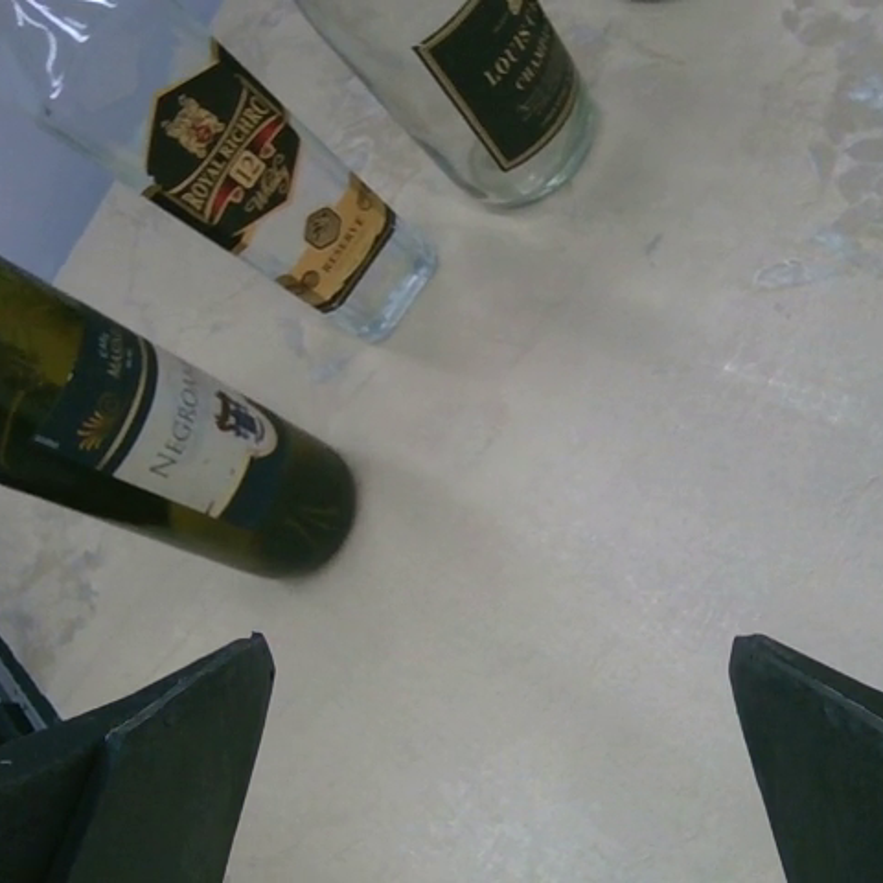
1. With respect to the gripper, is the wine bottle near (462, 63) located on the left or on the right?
left
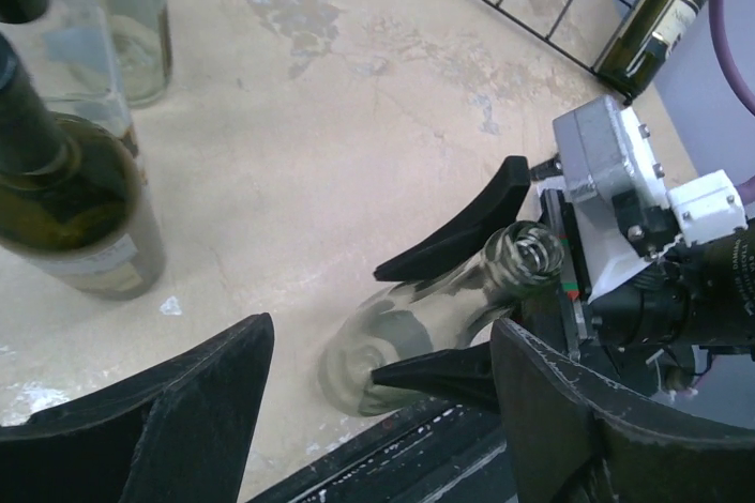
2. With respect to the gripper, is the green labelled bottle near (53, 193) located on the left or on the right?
left
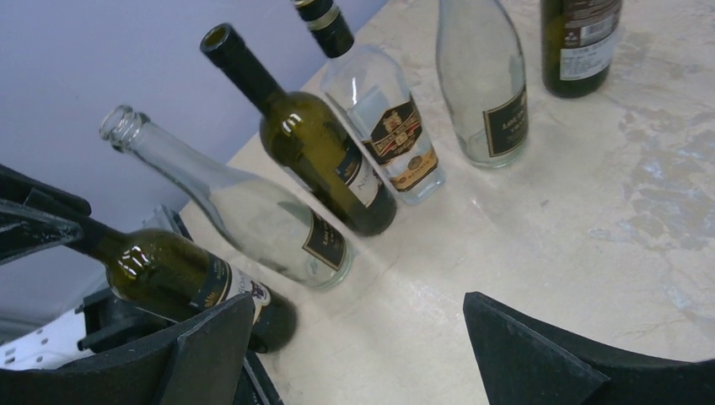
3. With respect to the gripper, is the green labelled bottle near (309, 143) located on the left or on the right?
left
